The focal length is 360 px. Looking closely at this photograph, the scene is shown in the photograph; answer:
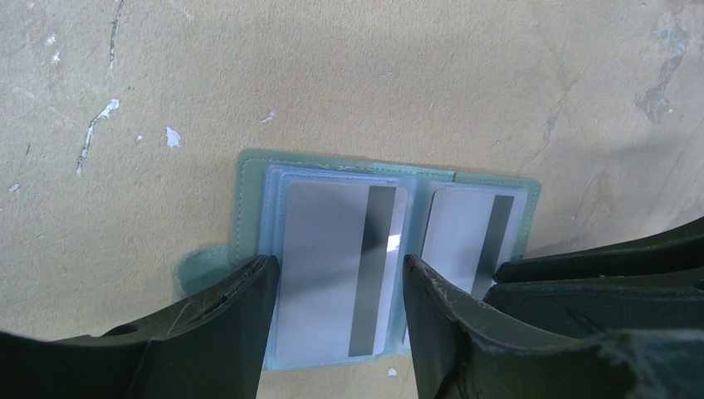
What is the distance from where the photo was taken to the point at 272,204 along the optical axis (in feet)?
0.491

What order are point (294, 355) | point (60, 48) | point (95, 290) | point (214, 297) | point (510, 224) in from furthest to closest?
point (510, 224), point (294, 355), point (95, 290), point (60, 48), point (214, 297)

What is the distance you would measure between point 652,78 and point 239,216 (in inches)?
9.84

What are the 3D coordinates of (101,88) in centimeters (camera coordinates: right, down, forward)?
(-8.9, -4.0, 12.3)

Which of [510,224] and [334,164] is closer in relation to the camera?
[334,164]

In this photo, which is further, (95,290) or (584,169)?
(584,169)

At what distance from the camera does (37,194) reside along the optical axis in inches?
4.88

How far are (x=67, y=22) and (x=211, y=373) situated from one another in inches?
4.74

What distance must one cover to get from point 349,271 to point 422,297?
0.064 m

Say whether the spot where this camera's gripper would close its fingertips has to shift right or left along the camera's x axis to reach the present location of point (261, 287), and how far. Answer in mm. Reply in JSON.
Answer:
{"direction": "left", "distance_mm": 25}

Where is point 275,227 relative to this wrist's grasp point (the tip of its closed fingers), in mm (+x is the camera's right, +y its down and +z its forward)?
(-27, -15, 3)

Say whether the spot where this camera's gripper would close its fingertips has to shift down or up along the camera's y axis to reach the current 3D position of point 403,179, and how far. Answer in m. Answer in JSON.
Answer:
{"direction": "up", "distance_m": 0.036}

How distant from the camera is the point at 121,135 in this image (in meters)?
0.128

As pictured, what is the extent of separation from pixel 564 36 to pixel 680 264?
0.121 metres

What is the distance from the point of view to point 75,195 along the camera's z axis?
0.128 m

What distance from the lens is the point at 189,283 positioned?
0.491ft

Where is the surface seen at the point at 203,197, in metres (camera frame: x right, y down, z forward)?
(-0.062, -0.002, 0.143)

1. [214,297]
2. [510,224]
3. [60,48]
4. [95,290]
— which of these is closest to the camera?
[214,297]

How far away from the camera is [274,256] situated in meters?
0.143

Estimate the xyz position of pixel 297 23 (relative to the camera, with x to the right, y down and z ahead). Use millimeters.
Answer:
(-23, -70, 139)

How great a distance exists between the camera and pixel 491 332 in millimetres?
72

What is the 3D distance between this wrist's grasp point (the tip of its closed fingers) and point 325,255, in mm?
13

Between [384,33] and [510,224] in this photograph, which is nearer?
[384,33]

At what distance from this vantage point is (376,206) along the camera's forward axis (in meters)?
0.162

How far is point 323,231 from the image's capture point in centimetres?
15.6

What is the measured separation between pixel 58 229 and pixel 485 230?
0.187 meters

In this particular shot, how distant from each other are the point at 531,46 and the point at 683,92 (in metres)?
0.129
